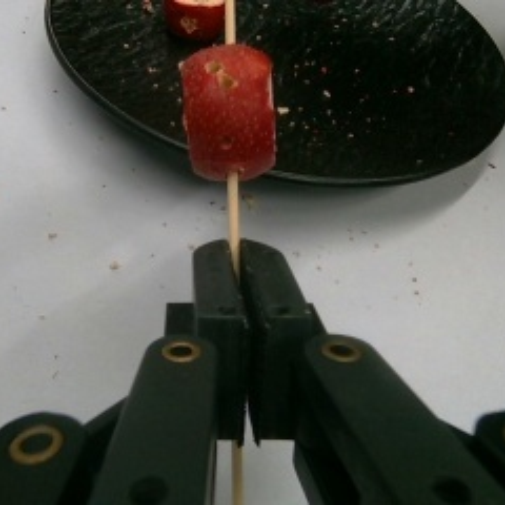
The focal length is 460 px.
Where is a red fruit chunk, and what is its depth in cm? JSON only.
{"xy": [226, 72], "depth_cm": 8.3}
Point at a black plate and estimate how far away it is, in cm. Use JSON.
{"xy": [392, 93], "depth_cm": 20.3}
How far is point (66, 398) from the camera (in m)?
0.12
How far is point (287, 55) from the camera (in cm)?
21.6
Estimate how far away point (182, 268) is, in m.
0.15
